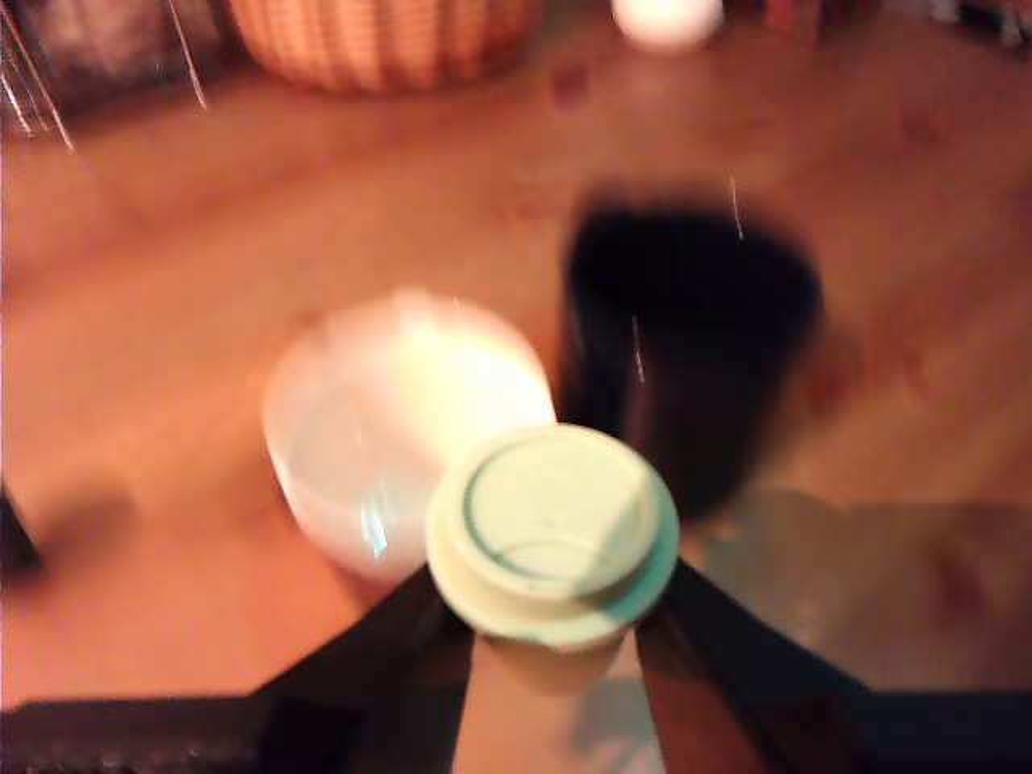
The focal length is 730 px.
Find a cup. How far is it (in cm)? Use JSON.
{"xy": [694, 307], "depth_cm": 28.5}
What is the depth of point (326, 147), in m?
0.448
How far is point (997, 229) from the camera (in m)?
0.407
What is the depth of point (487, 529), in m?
0.090
